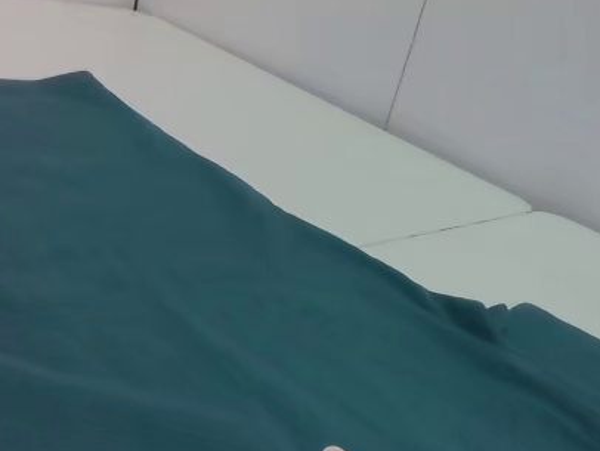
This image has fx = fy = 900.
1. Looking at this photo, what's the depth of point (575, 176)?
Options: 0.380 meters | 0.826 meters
0.826 meters
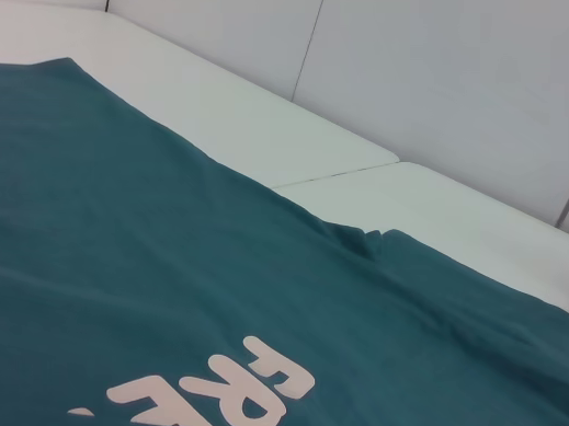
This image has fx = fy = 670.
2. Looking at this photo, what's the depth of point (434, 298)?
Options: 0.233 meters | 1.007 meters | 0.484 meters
0.484 meters
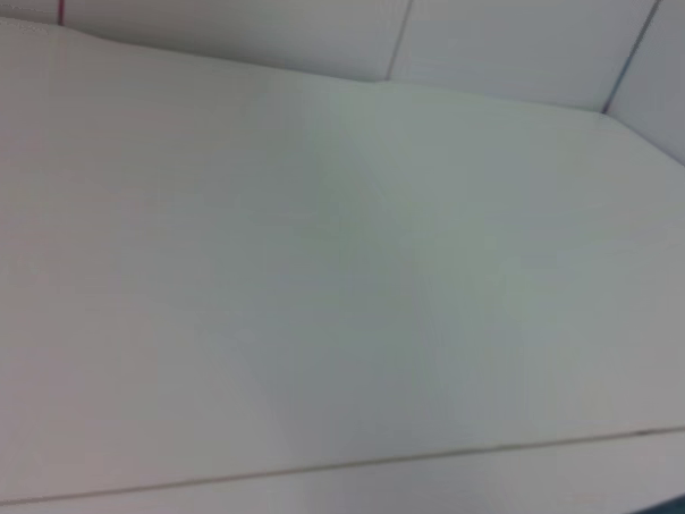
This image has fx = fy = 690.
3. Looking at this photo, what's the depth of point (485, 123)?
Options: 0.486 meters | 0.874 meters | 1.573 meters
0.874 meters
